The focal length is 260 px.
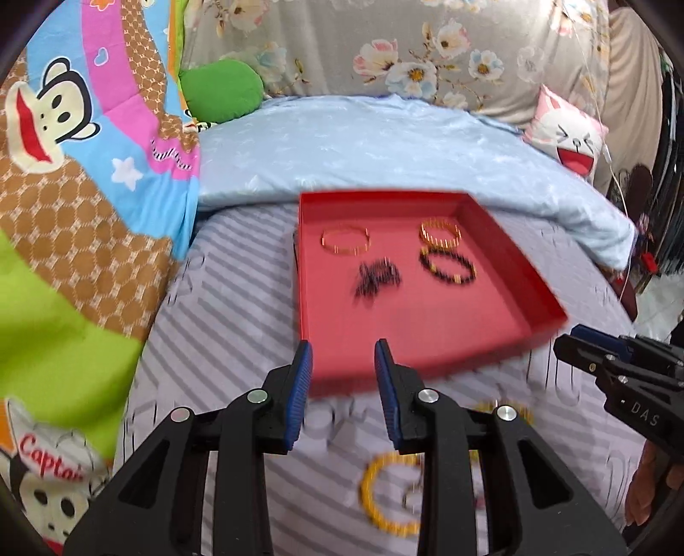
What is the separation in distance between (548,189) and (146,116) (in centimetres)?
86.8

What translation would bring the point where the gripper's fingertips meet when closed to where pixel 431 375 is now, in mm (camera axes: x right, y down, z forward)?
(67, 39, 51)

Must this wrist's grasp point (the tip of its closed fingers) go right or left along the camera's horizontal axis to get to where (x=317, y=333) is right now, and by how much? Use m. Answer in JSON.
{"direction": "left", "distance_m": 0.022}

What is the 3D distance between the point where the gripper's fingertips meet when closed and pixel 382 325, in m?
0.11

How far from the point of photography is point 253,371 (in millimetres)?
203

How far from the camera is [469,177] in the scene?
1.362ft

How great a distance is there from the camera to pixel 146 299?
24.2 cm

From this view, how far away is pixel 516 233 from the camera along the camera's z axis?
0.36 metres

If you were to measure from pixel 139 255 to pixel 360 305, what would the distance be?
0.29 metres

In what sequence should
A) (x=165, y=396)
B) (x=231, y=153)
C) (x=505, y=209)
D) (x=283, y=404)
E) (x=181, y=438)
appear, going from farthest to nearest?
(x=231, y=153)
(x=505, y=209)
(x=165, y=396)
(x=283, y=404)
(x=181, y=438)

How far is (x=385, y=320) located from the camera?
242 millimetres

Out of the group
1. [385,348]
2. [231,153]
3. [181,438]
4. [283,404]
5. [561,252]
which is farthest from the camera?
[231,153]

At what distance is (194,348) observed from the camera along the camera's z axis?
0.695 feet

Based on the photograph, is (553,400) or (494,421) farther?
(553,400)

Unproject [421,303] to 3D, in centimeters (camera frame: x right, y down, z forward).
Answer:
(8.0, 2.6, 25.7)

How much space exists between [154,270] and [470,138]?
2.787 ft

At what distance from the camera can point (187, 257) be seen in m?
0.31

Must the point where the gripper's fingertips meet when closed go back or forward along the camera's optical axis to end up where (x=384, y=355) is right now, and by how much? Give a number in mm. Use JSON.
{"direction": "back", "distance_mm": 25}

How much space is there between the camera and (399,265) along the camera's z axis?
29.5cm

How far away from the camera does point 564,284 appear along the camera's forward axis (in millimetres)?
278

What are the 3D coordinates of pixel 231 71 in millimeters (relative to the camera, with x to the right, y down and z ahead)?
(-402, -753, 673)

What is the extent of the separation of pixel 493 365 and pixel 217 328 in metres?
0.26

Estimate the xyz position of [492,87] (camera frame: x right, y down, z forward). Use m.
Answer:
(0.659, -0.837, 0.789)

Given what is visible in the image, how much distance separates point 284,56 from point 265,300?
3.298 ft

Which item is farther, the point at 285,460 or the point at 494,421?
the point at 285,460

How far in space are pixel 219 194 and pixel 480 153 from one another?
597 mm

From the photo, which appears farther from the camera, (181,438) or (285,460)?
(285,460)
